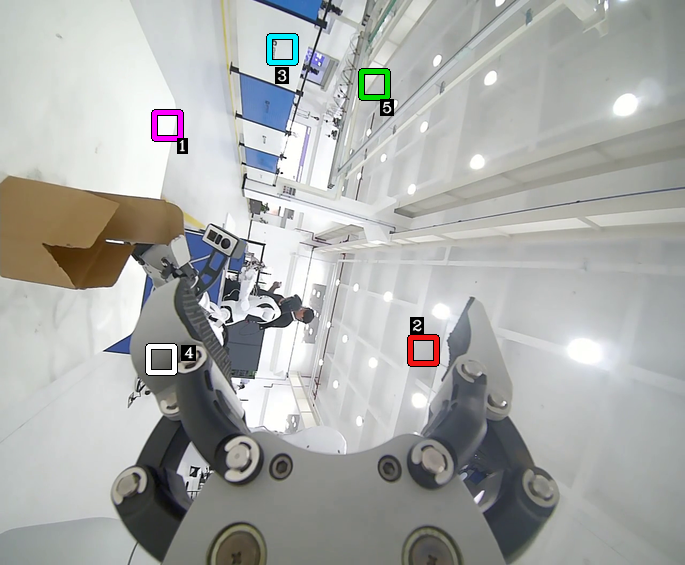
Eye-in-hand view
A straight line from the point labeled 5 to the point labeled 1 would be 7.4 metres long.
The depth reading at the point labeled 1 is 0.6 metres.
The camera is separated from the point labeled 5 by 6.2 metres.
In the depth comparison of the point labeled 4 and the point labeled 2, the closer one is the point labeled 4.
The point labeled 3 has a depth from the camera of 3.3 metres.
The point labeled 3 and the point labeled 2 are 5.4 metres apart.
